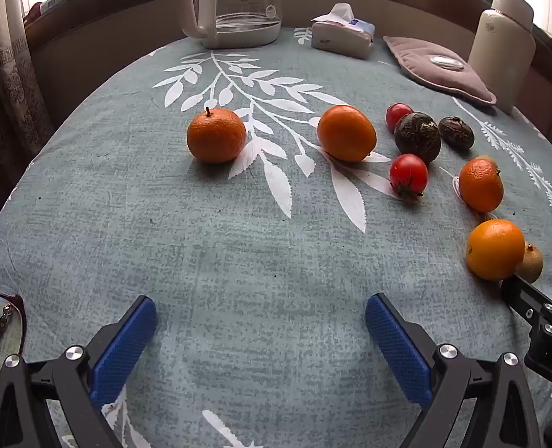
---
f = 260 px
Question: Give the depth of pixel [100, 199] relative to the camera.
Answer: About 0.143 metres

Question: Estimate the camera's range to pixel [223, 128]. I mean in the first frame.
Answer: About 0.149 metres

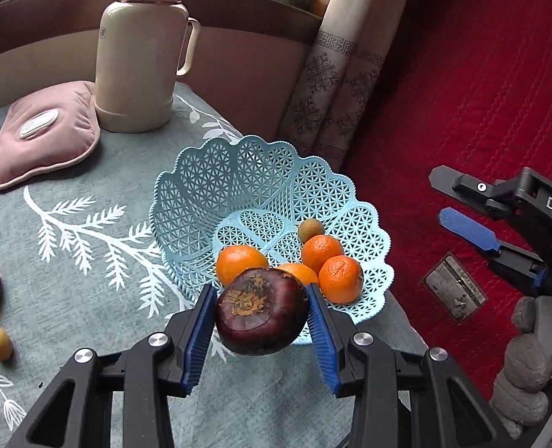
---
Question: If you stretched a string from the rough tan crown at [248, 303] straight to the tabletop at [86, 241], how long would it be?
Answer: About 0.174 metres

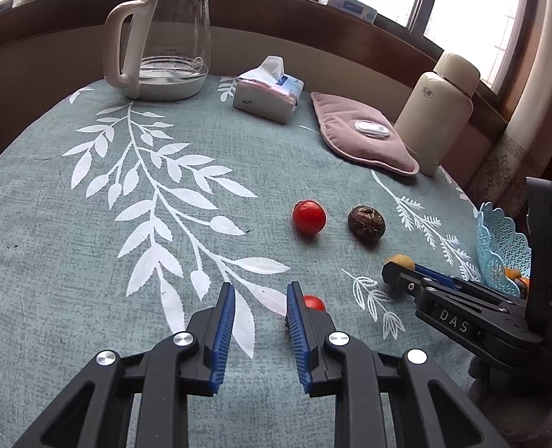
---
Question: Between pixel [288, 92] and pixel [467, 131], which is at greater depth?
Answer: Pixel [467, 131]

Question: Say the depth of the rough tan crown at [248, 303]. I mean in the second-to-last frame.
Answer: About 0.104 metres

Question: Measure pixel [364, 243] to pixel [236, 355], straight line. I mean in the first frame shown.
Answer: About 0.085 metres

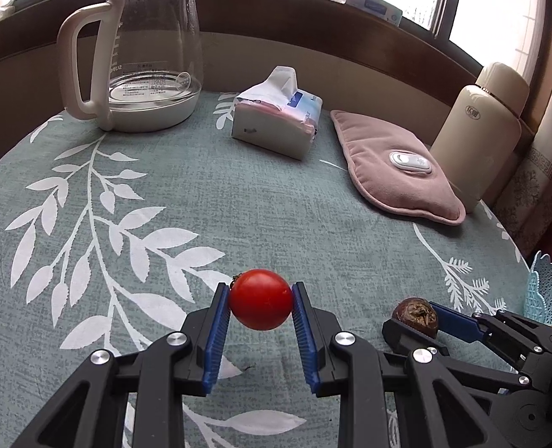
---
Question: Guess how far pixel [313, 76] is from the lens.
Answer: About 0.444 metres

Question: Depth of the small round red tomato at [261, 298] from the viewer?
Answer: About 0.109 metres

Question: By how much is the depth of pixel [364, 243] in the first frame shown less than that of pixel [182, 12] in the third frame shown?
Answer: 0.133 metres

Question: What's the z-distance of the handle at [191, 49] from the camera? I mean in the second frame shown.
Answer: About 0.321 metres

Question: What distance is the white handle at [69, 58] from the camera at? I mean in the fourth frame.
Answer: About 0.147 metres

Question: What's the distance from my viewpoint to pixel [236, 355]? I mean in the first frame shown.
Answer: About 0.097 metres

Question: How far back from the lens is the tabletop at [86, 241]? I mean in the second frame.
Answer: About 0.183 metres

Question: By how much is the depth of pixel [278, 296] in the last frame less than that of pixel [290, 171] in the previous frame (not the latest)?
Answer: 0.173 metres

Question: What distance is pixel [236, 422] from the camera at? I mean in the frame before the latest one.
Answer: About 0.110 metres

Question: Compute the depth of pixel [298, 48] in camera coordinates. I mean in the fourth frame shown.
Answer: About 0.404 metres

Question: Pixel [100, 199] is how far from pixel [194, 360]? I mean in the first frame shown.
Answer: About 0.122 metres

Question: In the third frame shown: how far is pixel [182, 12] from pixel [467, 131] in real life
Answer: About 0.920 metres

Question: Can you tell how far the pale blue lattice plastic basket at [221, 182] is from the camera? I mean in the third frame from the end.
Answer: About 0.260 metres

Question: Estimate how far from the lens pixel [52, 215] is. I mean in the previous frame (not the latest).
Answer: About 0.153 metres

